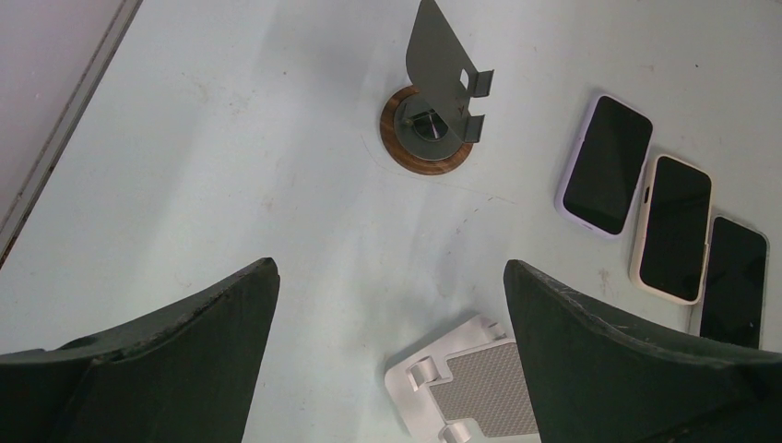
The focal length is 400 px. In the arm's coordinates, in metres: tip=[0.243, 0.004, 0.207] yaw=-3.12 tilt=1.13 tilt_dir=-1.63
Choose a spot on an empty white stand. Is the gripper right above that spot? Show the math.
Empty white stand: pixel (480, 378)
Going straight down, the gripper lands at: (350, 297)
Offset right in the image ~ 0.083 m
Offset up in the image ~ -0.058 m
Image right, in the arm's axes = (cos(yaw), sin(yaw)) = (cos(-3.12), sin(-3.12)) = (-1.000, -0.022)
Image up, in the arm's axes = (-sin(yaw), cos(yaw)) = (0.022, -1.000)
Move = offset right * image right + offset up * image up = 0.083 * (-1.000, -0.022) + (-0.058) * (0.022, -1.000) = (-0.084, 0.056) m
Goal = tip + move = (0.243, 0.004) + (-0.084, 0.056) = (0.159, 0.060) m
Distance to move = sqrt((-0.084)**2 + 0.056**2) = 0.101 m
Lined up (within 0.02 m)? 0.101 >= 0.02, so no
